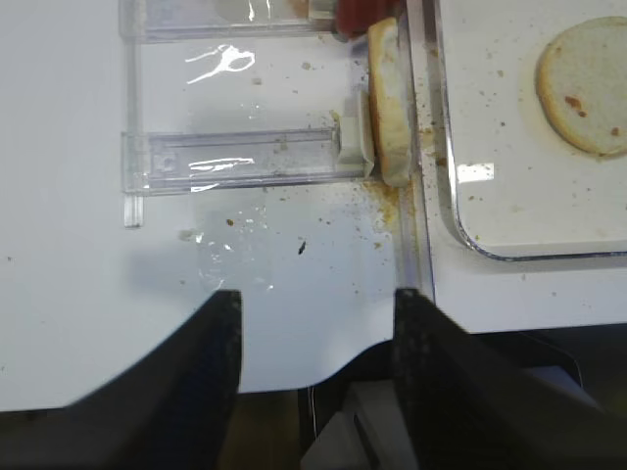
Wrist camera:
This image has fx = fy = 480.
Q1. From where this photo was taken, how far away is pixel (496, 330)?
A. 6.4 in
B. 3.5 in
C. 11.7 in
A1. C. 11.7 in

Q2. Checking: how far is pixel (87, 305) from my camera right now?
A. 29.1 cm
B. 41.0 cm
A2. A. 29.1 cm

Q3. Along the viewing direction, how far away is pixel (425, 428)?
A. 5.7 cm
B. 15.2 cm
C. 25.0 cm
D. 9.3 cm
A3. D. 9.3 cm

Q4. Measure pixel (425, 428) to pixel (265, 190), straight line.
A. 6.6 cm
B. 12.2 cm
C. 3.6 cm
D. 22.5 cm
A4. D. 22.5 cm

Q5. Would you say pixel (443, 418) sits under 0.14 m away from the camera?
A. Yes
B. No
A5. A. Yes

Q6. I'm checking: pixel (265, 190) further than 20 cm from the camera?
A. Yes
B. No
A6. A. Yes

